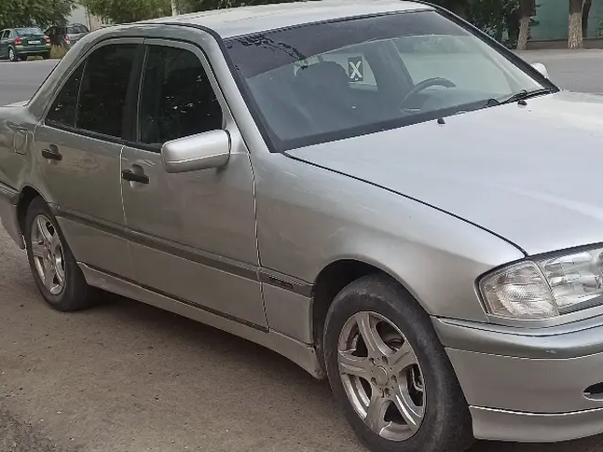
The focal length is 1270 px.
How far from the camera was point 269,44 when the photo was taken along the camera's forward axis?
5544 mm

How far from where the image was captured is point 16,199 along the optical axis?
7.22 metres

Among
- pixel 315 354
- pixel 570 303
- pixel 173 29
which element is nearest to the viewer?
pixel 570 303

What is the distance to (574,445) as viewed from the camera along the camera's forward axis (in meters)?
4.47

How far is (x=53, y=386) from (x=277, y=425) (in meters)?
1.32

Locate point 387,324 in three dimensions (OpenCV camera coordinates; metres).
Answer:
(0.30, 0.34, 4.38)

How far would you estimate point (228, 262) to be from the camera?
5.16 m

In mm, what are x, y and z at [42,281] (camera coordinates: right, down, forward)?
(-1471, 318, 7172)

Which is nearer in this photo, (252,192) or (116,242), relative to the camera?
(252,192)

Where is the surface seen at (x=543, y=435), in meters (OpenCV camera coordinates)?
(0.77, 0.66, 4.01)

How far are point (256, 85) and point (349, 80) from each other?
40 cm

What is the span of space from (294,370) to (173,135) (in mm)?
1178

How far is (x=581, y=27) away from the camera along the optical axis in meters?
32.4

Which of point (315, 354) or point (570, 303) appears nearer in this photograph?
point (570, 303)

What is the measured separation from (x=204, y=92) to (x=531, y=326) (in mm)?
2117

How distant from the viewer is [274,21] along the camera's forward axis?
228 inches

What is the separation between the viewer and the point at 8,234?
8365mm

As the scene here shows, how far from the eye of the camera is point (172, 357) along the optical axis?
6.06m

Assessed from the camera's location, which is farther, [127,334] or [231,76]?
[127,334]

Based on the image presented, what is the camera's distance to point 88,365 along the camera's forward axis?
19.9 ft

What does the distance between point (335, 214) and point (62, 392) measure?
190 cm

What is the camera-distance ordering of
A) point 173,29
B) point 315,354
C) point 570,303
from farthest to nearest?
point 173,29 > point 315,354 > point 570,303

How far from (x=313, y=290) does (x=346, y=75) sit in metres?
1.16
